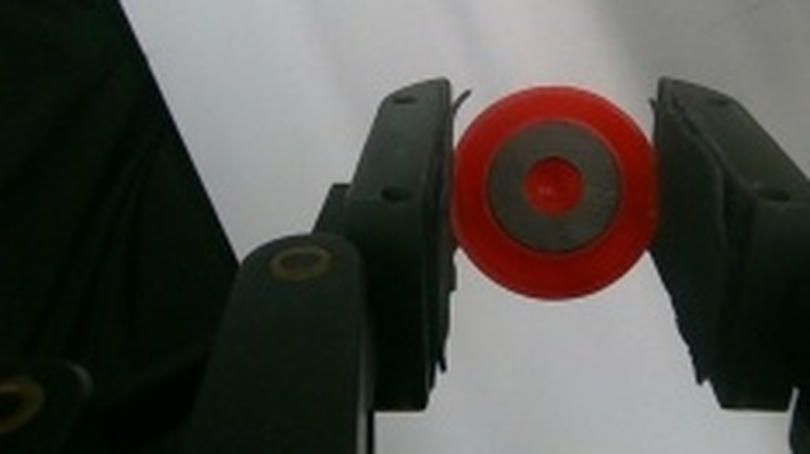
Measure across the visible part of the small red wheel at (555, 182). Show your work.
Actual span ≈ 2.7 cm
Opposite edges: (555, 88), (555, 296)
Span in the image = 296 - 88 = 208 px
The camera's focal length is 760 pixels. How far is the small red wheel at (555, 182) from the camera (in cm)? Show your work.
Distance from the camera = focal length * actual span / span in the image = 760 * 2.7 / 208 = 9.9 cm
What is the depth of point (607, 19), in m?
0.301
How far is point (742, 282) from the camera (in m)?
0.075
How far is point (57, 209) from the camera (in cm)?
37.5
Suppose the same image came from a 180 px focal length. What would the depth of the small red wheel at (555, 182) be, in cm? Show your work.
Distance from the camera = focal length * actual span / span in the image = 180 * 2.7 / 208 = 2.3 cm
